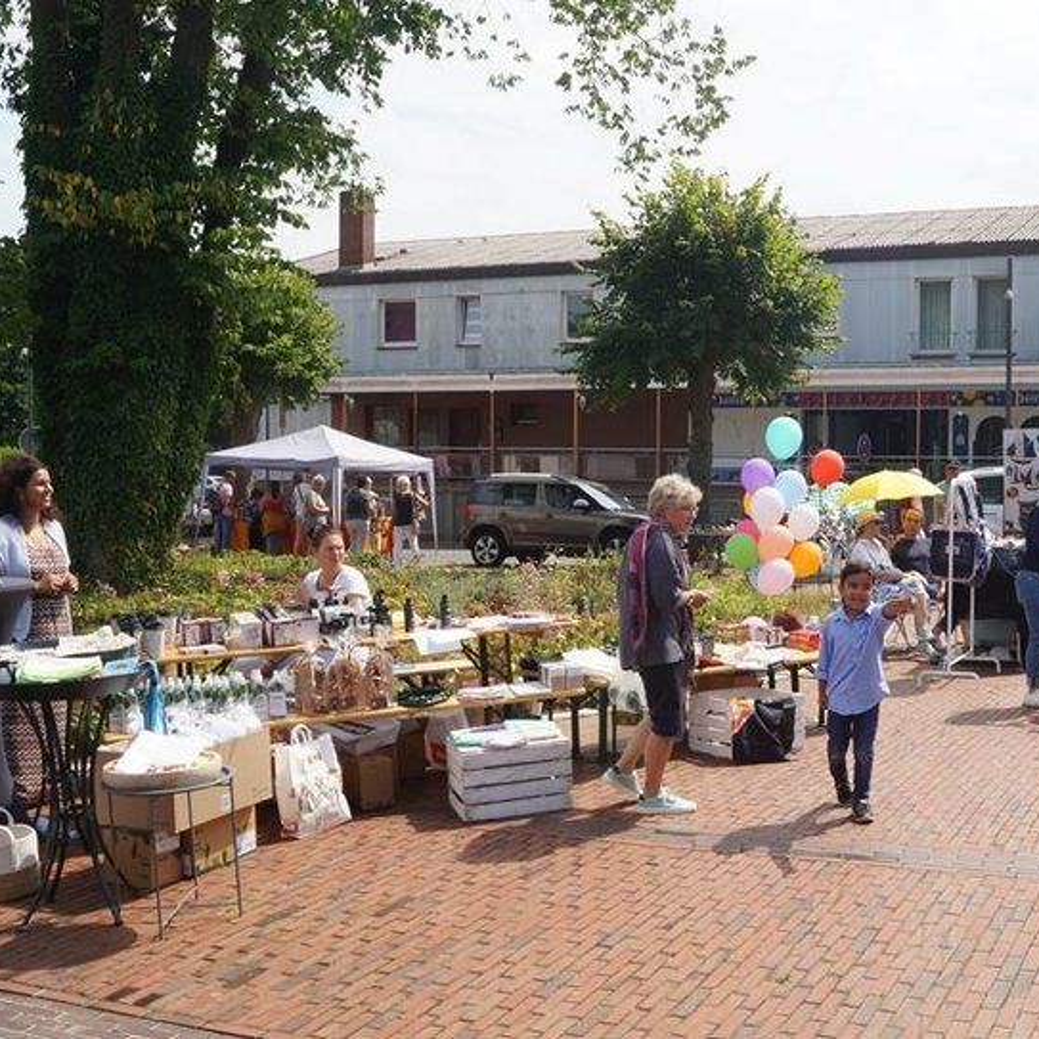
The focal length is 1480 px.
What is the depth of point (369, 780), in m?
7.951
